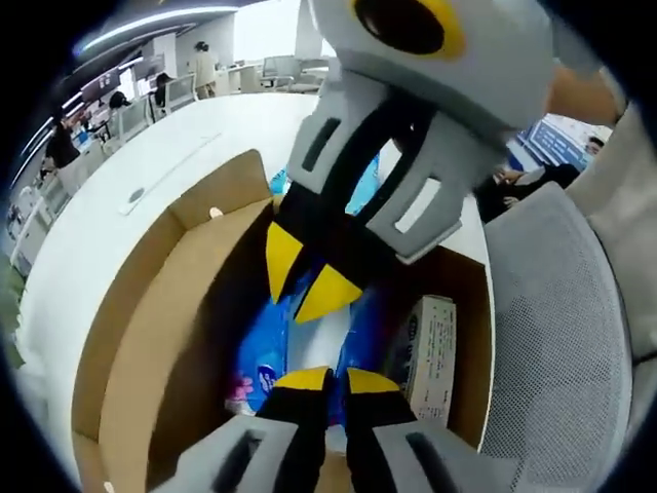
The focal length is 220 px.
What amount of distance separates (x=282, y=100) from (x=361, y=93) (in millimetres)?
735

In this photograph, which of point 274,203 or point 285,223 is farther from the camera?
point 274,203

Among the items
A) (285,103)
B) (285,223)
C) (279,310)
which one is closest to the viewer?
(285,223)

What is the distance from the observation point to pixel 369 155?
0.09 meters

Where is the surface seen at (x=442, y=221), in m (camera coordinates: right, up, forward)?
(0.039, 0.018, 0.074)

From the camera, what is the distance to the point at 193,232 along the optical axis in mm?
179

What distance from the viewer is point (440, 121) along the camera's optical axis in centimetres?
6.0

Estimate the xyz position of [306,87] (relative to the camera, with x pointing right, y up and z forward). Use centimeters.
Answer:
(-40.0, 222.8, 196.4)

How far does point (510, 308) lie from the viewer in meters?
0.22

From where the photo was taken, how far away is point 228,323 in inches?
4.41

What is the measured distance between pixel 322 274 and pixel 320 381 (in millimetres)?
48

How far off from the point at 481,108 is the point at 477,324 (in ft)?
0.39

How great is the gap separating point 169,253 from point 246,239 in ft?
0.49

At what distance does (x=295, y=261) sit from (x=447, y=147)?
8.3cm

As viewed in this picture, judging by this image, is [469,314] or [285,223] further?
[469,314]

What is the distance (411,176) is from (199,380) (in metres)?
0.14

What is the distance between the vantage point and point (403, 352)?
0.435 ft

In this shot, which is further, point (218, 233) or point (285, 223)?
point (218, 233)

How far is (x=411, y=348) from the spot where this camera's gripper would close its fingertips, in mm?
49

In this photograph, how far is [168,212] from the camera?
18.0 centimetres

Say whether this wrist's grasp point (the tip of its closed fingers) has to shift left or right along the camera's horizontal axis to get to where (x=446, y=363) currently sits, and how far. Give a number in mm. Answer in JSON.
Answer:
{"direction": "right", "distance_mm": 67}

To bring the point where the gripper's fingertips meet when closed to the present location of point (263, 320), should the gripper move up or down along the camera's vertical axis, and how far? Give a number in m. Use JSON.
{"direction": "up", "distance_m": 0.019}

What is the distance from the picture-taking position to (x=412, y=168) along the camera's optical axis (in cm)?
7.2

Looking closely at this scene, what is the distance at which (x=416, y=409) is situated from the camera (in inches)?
3.76

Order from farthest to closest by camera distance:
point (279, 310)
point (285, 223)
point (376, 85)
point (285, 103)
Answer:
1. point (285, 103)
2. point (279, 310)
3. point (285, 223)
4. point (376, 85)

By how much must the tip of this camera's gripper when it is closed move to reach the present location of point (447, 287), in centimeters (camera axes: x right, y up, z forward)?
(8.2, 3.7, 2.1)

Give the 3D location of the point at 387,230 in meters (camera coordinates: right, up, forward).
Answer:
(0.019, 0.015, 0.082)
